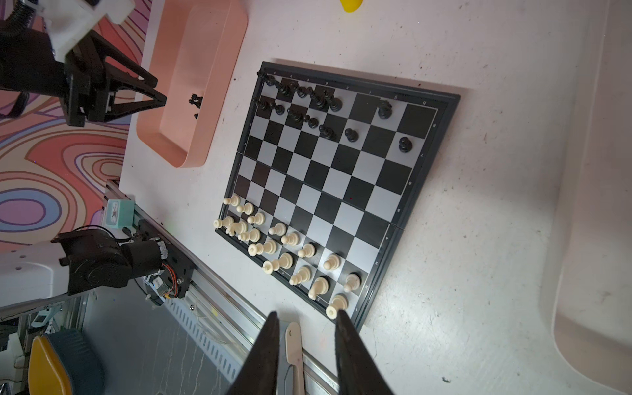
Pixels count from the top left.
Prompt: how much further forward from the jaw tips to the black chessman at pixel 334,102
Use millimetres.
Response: 204 millimetres or so.

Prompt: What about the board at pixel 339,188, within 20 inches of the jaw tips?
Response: Yes

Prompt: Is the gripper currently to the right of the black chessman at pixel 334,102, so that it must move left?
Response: No

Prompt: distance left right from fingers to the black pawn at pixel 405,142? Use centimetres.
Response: It's 9.9 centimetres right.

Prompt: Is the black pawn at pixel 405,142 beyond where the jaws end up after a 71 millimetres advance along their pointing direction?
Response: Yes

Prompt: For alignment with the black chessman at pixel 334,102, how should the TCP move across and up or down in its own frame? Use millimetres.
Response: Go 36 millimetres right and 65 millimetres up.

